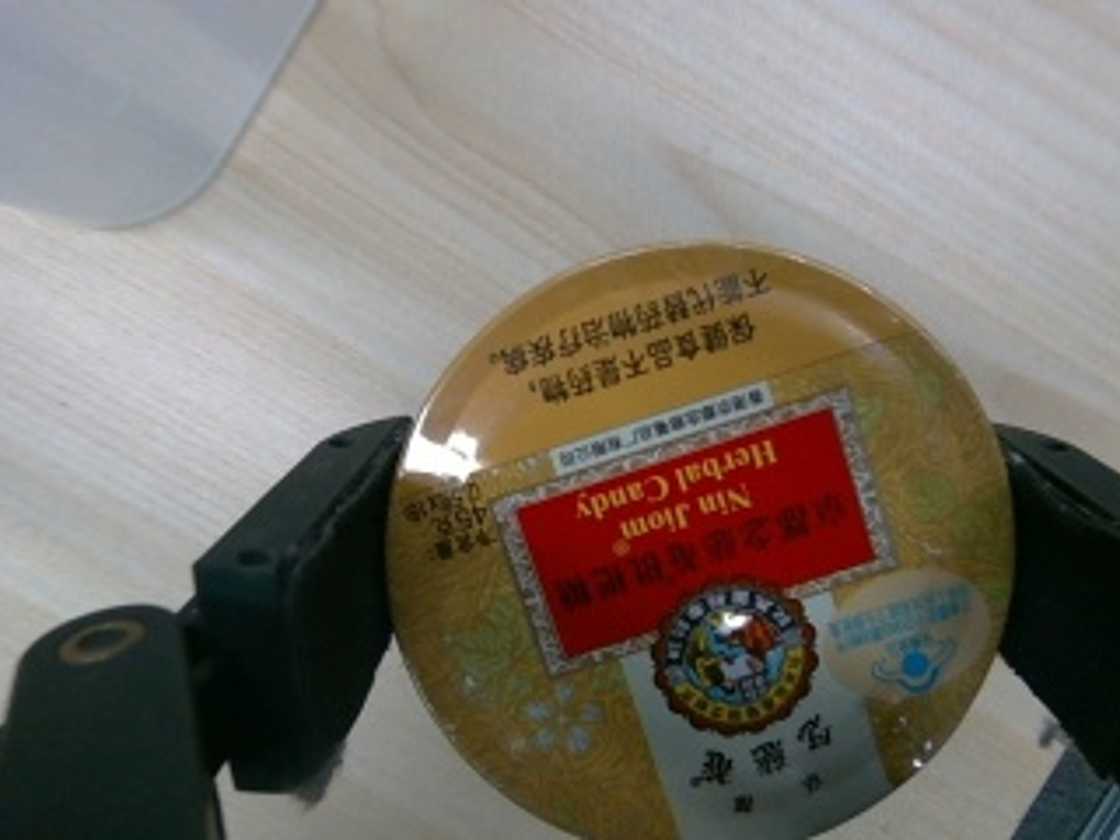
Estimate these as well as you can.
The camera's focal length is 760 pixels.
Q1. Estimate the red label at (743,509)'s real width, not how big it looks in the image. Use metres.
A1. 0.012

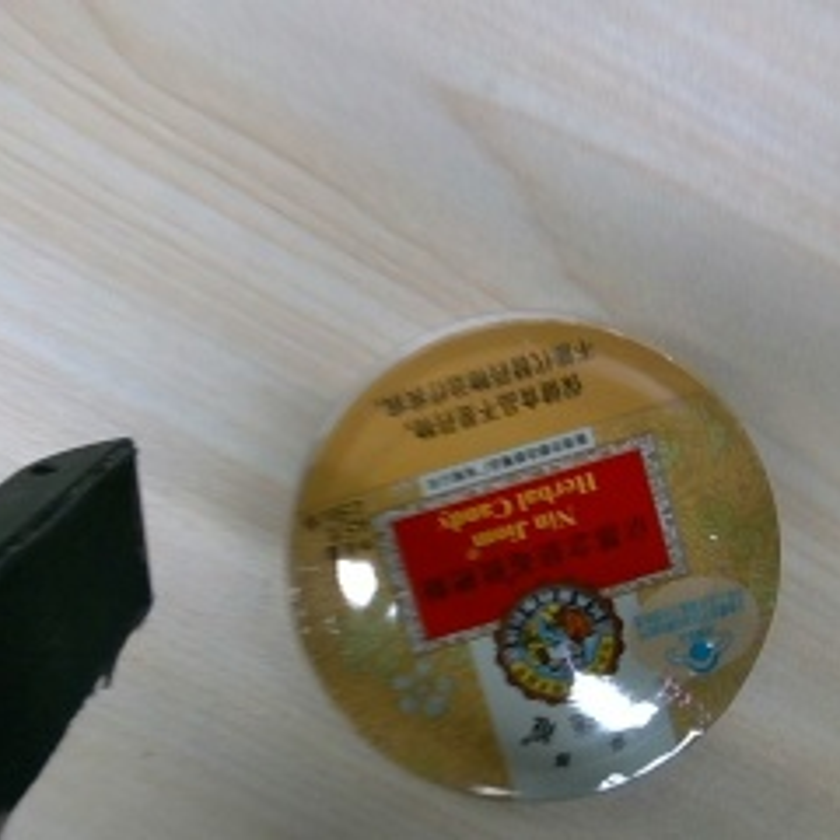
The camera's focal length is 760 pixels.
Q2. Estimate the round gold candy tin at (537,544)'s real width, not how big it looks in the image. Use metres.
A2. 0.069

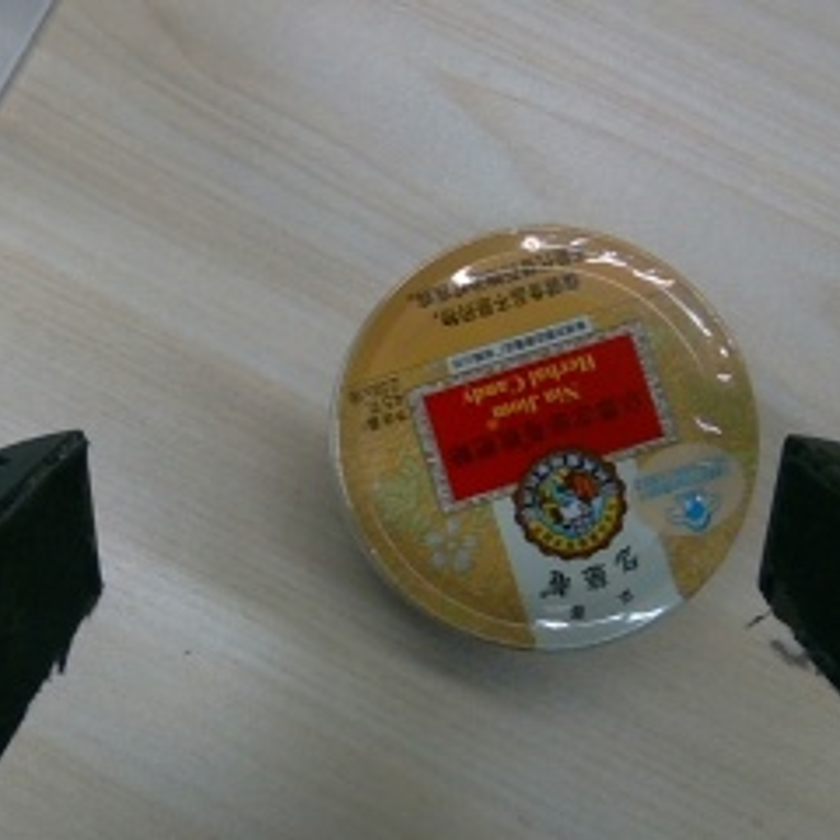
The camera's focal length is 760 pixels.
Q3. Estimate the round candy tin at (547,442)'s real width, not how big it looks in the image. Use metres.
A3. 0.068

